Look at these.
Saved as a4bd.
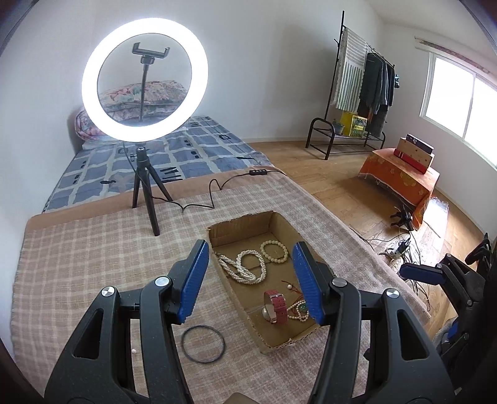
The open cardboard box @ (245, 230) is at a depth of 16 inches.
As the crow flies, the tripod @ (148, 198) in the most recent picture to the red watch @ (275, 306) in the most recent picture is 14 inches.
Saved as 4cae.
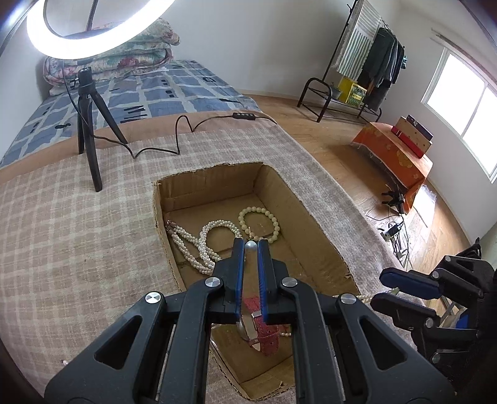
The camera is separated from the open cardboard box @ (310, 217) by 9 inches.
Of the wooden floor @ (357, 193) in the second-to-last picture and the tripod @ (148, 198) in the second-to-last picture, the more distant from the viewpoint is the wooden floor.
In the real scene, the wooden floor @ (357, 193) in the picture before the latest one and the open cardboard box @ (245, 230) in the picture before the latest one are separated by 51 inches, point to point.
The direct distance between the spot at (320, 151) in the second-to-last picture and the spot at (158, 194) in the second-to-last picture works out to 70 inches.
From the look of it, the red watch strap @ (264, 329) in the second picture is 5 inches from the camera.
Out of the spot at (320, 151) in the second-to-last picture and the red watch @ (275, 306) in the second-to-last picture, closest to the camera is the red watch @ (275, 306) in the second-to-last picture.
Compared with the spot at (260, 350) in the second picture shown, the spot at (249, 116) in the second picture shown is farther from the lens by 16 inches.
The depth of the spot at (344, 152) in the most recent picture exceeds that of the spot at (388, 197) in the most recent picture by 11 inches.
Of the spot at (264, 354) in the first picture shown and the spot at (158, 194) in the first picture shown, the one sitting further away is the spot at (158, 194) in the first picture shown.
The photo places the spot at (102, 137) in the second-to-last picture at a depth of 32 inches.
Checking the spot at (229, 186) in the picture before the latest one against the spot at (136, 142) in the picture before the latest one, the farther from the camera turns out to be the spot at (229, 186) in the picture before the latest one.
